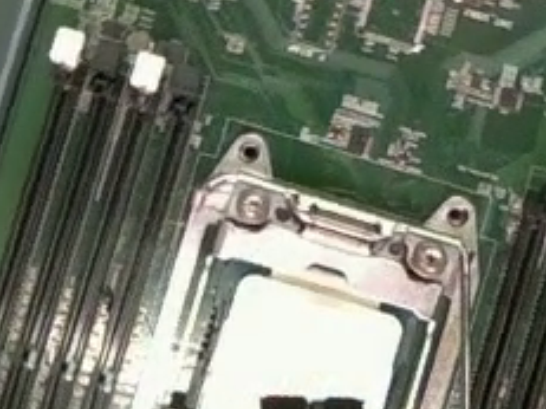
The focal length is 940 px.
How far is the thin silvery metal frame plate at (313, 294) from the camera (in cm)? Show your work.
Real size ≈ 7.9 cm
Opposite edges: (162, 310), (460, 394)
Size in pixels = √((460 − 162)² + (394 − 310)²) = 310 px
Depth = focal length × real size ÷ size in pixels = 940 × 7.9 ÷ 310 = 24.0 cm
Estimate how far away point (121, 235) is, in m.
0.241
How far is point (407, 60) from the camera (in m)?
0.244
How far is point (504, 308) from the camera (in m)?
0.239
